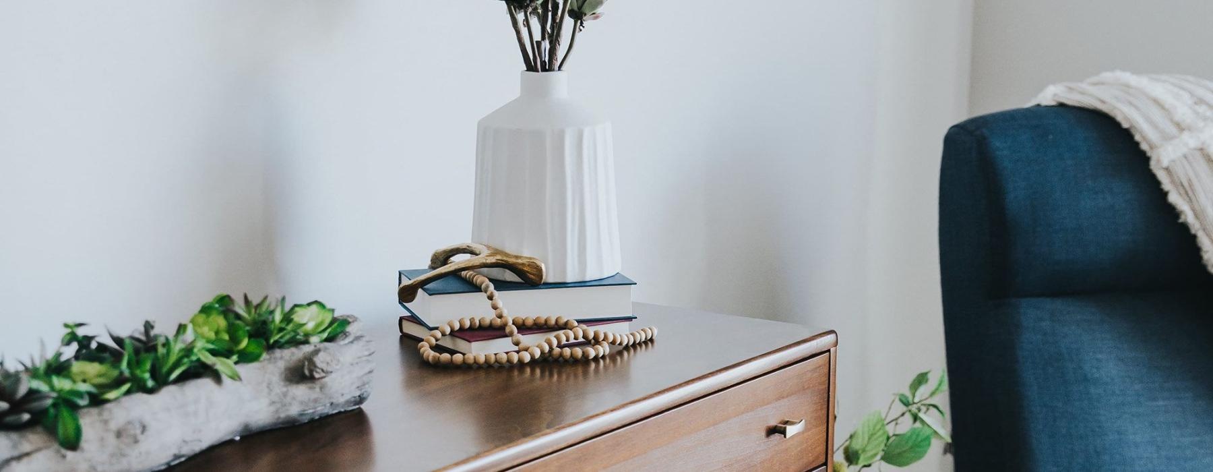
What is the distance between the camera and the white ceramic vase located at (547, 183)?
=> 137.7 cm
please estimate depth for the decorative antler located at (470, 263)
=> 135.7 cm
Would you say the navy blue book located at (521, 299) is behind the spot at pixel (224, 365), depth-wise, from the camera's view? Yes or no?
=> yes
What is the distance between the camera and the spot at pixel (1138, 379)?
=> 159.0 cm
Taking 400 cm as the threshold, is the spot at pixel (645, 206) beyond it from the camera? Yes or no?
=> no
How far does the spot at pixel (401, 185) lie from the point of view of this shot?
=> 151.1 cm
